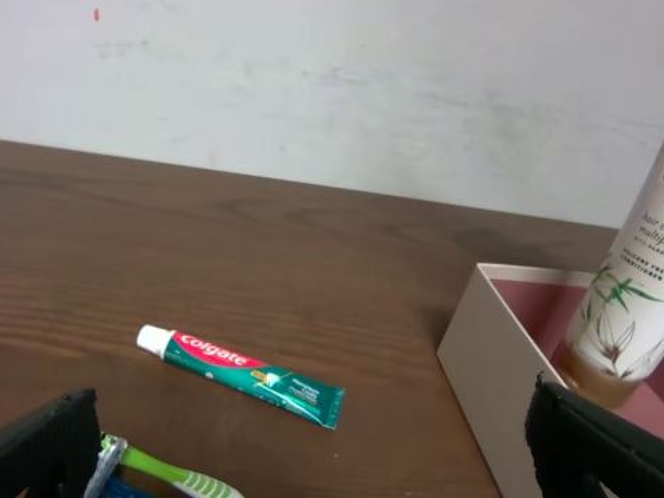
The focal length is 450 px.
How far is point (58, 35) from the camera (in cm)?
49.9
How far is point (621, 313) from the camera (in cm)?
24.6
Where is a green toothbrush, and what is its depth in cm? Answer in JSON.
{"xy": [145, 464], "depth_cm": 24.2}
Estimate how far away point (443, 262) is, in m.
0.50
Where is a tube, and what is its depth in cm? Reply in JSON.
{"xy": [309, 399], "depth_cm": 29.6}
